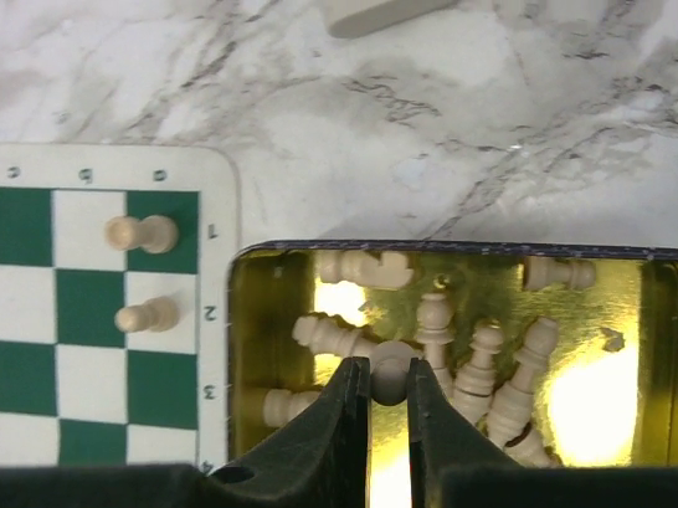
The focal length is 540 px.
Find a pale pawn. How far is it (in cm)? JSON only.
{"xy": [548, 272], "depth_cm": 20.8}
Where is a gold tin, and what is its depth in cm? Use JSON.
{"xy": [636, 390], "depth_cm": 22.4}
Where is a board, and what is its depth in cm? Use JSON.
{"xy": [21, 385], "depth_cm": 26.4}
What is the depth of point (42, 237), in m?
0.25
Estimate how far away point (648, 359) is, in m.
0.22
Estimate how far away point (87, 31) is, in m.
0.24
